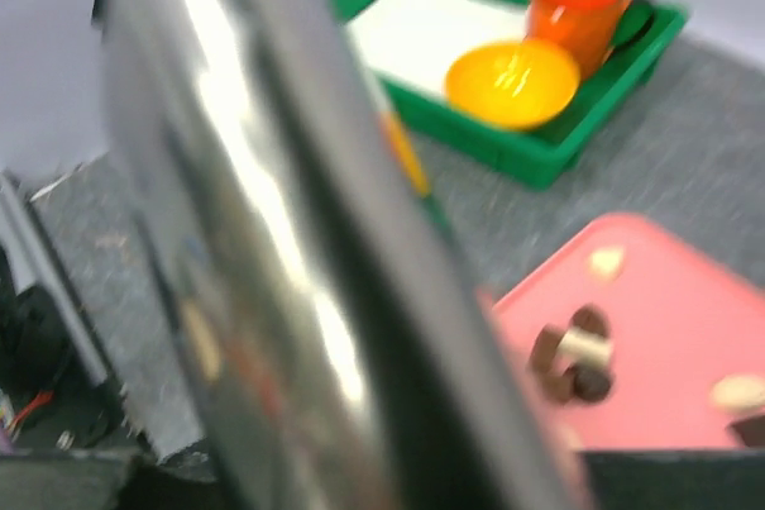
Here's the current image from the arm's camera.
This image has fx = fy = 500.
Query: how far do the fingers have to go forward to get to the pink tray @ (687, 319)
Measure in centimeters. Digits only.
Result: 15.4
Query: Need to know: does aligning with the pink tray require a leftward move of the jaws? Answer yes or no.
Result: no
